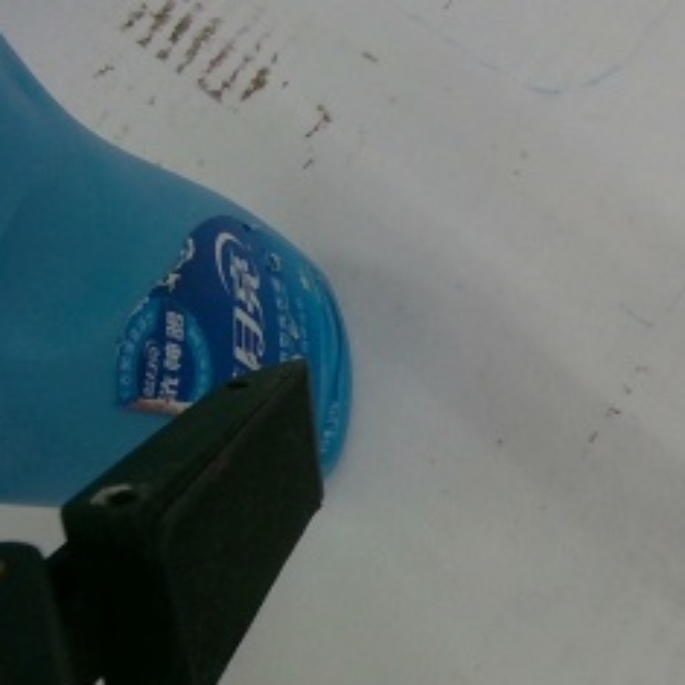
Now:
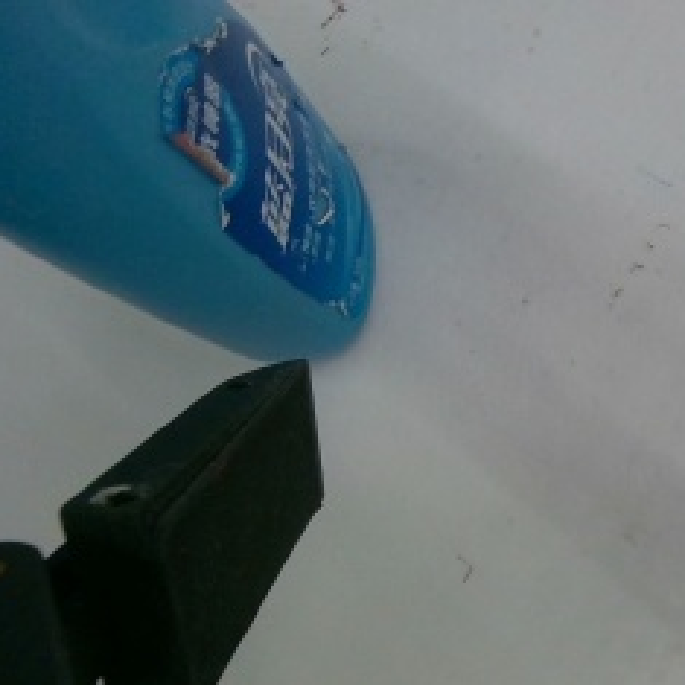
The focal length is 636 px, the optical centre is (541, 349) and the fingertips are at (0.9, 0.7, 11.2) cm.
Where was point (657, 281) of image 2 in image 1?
[633, 427]
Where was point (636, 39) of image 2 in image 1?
[623, 168]
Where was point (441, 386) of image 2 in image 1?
[415, 526]
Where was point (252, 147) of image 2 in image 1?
[217, 359]
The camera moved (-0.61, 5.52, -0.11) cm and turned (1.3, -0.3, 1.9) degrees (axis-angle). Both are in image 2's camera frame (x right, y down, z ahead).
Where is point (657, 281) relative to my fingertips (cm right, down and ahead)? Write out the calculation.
Match in image 1: (633, 427)
Lens distortion: small
Without the rotation = (633, 427) rotated by (-1.3, 0.3, -1.9) degrees = (639, 439)
Shift in y = 439 - 281 = 158 px
Pixels from centre = 439 - 349 = 90 px
Depth = (focal length * move down - pixels from centre * move ahead) / shift = (636 * 5.52 - 90 * (-0.11)) / 158 = (3510.72 - (-9.9)) / 158 = 3520.62 / 158 = 22.3 cm
Right of the camera = (x - centre x) * depth / focal length = (657 - 541) * 22.3 / 636 = 4.1 cm
Down from the camera = (y - centre y) * depth / focal length = (281 - 349) * 22.3 / 636 = -2.4 cm
From the fingertips = (right, down, depth) - fingertips = (4.1, -2.4, 22.3) - (0.9, 0.7, 11.2) = (3.2, -3.1, 11.1) cm
Is that point where the fingertips would close? no
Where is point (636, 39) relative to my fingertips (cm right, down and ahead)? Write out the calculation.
Match in image 1: (623, 168)
Lens distortion: small
Without the rotation = (623, 168) rotated by (-1.3, 0.3, -1.9) degrees = (620, 181)
Shift in y = 181 - 39 = 142 px
Pixels from centre = 181 - 349 = -168 px
Depth = (focal length * move down - pixels from centre * move ahead) / shift = (636 * 5.52 - (-168) * (-0.11)) / 142 = (3510.72 - 18.48) / 142 = 3492.24 / 142 = 24.6 cm
Right of the camera = (x - centre x) * depth / focal length = (636 - 541) * 24.6 / 636 = 3.7 cm
Down from the camera = (y - centre y) * depth / focal length = (39 - 349) * 24.6 / 636 = -12.0 cm
From the fingertips = (right, down, depth) - fingertips = (3.7, -12.0, 24.6) - (0.9, 0.7, 11.2) = (2.8, -12.7, 13.4) cm
Is that point where the fingertips would close? no
